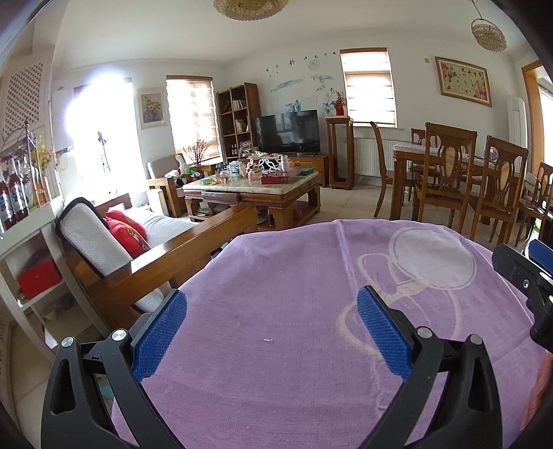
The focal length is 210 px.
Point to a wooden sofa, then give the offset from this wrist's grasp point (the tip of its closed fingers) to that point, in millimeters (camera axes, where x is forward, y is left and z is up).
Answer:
(145, 256), offset (557, 465, -58)

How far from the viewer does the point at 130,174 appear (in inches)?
104.70

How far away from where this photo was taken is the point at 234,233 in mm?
975

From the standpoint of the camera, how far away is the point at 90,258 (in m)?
0.537

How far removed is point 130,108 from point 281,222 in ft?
9.833

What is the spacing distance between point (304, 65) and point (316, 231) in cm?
388.8

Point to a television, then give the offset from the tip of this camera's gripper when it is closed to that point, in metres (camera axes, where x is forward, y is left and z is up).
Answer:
[287, 130], offset (3.248, -0.268, 1.770)

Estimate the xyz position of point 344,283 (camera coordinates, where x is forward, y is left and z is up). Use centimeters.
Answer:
(25.7, -9.3, -6.7)

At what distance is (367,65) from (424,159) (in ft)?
7.783

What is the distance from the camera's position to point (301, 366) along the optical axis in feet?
0.525

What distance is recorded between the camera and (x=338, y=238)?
34.7cm

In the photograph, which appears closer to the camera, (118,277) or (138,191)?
(118,277)

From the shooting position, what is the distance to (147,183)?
111.47 inches

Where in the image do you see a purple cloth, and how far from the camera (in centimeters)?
(294, 311), 22.5 centimeters

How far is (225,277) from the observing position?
281 mm

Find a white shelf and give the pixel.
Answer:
[31, 249]

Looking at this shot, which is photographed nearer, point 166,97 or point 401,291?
point 401,291

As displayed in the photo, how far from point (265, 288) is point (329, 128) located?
3165mm

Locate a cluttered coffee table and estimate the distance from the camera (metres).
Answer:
[256,190], 1.779 metres

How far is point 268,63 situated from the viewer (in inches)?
124.76

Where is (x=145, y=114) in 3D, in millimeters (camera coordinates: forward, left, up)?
(2627, 2043, 1885)

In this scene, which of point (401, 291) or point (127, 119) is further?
point (127, 119)
